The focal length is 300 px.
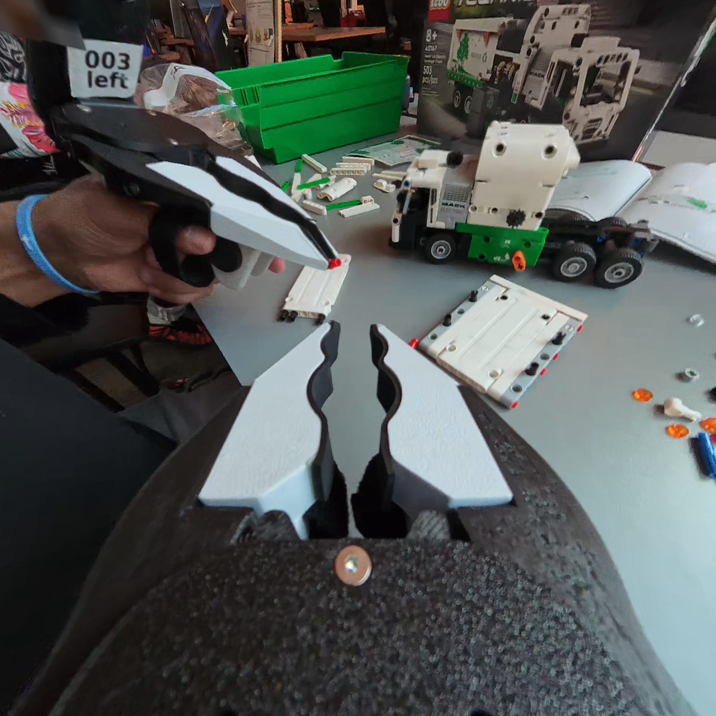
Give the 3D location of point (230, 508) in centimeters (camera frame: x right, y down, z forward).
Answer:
(-2.6, 3.1, 6.2)

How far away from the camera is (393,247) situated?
29.3cm

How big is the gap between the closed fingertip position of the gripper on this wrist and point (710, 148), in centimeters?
64.5

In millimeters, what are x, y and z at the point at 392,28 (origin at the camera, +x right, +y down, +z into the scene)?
(366, -3461, 3156)

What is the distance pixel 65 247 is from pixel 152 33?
9.745 ft

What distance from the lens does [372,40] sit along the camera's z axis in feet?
9.692

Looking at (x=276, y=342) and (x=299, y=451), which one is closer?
(x=299, y=451)

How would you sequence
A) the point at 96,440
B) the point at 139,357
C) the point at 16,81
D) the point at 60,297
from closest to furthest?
the point at 96,440 < the point at 60,297 < the point at 16,81 < the point at 139,357

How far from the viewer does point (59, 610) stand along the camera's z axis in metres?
0.153

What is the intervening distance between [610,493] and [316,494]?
16.2 centimetres

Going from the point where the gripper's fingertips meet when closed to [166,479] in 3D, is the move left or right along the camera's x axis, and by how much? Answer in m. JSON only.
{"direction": "left", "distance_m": 0.042}

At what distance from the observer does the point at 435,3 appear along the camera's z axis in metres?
0.445

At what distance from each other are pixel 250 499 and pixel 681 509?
0.663ft

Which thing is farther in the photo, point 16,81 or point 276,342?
point 16,81

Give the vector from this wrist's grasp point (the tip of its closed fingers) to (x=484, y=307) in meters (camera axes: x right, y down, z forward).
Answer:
(0.096, -0.023, 0.075)

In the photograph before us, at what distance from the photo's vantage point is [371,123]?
548 mm

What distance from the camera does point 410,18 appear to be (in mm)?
2936

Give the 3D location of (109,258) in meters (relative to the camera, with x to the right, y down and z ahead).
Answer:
(-0.172, -0.069, 0.209)

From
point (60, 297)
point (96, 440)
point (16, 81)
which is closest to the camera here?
point (96, 440)

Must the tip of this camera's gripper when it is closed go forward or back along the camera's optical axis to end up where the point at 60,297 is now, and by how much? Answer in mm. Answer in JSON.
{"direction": "forward", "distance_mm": 107}

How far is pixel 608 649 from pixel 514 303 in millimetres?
215

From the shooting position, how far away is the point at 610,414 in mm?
179

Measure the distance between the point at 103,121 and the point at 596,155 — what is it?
0.537 metres

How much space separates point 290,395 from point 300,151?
1.836ft

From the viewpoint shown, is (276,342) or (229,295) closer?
(276,342)

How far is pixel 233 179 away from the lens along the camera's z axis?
0.608 ft

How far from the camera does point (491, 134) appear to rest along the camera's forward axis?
223mm
